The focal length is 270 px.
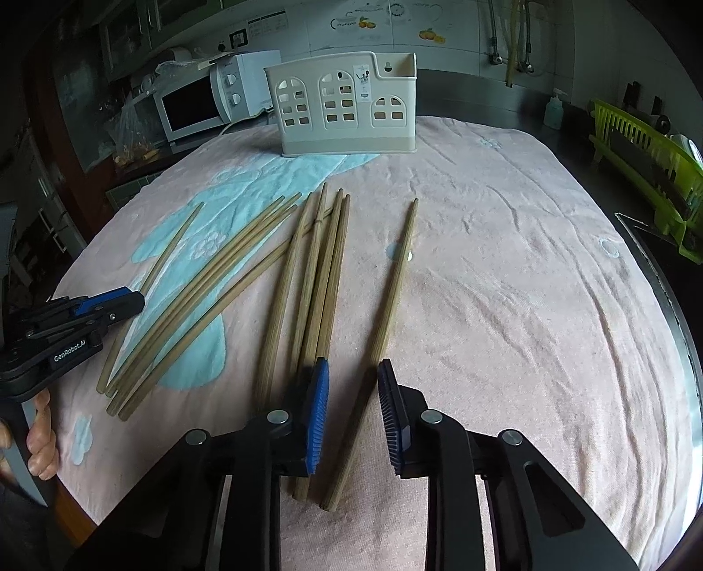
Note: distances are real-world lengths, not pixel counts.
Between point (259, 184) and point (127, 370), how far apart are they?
0.249 metres

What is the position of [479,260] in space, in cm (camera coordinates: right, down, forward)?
(9.4, -2.8, 18.0)

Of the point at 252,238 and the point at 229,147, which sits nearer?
the point at 252,238

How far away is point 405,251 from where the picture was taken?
189 mm

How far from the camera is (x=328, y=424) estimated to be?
0.396ft

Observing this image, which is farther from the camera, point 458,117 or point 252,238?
point 458,117

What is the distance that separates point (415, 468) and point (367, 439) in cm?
5.7

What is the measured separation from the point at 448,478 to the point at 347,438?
2.89 inches

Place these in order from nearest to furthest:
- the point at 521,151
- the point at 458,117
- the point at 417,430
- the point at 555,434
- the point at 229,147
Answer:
the point at 417,430 → the point at 555,434 → the point at 521,151 → the point at 229,147 → the point at 458,117

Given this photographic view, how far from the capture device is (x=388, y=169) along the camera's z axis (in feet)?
0.937

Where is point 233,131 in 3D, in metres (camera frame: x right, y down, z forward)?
(-0.347, -0.496, 0.636)

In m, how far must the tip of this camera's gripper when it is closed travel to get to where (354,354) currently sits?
0.016

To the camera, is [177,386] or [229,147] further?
[229,147]

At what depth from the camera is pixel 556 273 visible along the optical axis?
0.543 ft

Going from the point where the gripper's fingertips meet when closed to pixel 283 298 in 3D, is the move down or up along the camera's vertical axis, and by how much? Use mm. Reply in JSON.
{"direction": "up", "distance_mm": 37}

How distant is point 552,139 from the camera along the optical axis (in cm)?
55.3

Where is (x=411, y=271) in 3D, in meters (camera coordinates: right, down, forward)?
(0.041, -0.018, 0.179)

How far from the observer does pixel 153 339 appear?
161 mm

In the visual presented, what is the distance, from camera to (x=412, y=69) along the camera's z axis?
253mm

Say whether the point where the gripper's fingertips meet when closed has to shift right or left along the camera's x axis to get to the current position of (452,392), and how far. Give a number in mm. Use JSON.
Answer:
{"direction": "right", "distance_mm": 50}

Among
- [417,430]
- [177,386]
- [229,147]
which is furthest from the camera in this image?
[229,147]

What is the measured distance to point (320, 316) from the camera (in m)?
0.160

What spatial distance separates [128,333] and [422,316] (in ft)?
0.750

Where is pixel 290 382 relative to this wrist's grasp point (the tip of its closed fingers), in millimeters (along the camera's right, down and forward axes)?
(-32, 8, 6)

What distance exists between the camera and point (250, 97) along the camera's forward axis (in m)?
0.650

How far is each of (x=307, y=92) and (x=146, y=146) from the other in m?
1.062

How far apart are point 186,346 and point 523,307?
0.735 ft
